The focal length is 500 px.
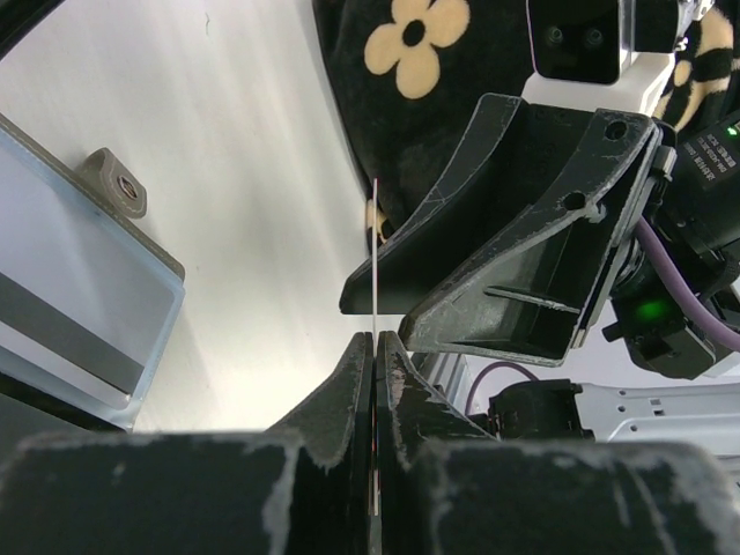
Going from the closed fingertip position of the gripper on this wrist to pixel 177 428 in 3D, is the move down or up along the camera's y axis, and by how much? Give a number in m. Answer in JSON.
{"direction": "down", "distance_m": 0.046}

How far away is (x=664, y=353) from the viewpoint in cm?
28.2

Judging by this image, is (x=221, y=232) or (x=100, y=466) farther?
(x=221, y=232)

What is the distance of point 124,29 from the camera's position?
0.803 feet

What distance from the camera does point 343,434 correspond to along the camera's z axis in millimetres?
75

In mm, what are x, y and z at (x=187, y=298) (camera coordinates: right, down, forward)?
(-87, 10, 240)

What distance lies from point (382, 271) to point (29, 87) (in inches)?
5.87

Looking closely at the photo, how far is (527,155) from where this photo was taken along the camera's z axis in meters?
0.21

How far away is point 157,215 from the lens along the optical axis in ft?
0.77

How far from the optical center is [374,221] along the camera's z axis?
51.7cm

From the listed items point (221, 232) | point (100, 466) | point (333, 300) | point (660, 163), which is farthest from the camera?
point (333, 300)

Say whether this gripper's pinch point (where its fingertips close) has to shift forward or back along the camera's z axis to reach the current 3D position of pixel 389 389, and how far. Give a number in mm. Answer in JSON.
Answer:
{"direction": "back", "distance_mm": 53}

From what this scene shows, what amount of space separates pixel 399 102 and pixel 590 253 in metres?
0.33

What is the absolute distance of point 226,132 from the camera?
30.8 centimetres

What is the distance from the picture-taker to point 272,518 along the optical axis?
3.0 centimetres

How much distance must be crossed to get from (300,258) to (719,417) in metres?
0.36

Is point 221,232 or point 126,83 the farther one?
point 221,232

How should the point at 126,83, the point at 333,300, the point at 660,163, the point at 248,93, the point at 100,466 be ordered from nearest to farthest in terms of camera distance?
1. the point at 100,466
2. the point at 660,163
3. the point at 126,83
4. the point at 248,93
5. the point at 333,300

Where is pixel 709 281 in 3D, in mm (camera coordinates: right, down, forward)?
(182, 2, 261)

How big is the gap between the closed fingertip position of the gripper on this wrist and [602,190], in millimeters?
96

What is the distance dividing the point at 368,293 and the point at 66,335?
10.1 cm

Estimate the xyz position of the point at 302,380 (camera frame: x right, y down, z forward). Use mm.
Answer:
(-43, 66, 321)

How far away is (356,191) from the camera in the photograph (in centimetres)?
50.5

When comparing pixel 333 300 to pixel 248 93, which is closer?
pixel 248 93

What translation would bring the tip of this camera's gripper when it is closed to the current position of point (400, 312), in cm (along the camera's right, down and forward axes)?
(1.0, -0.5, 4.9)

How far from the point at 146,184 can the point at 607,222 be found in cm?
20.0

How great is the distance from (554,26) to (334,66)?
323 mm
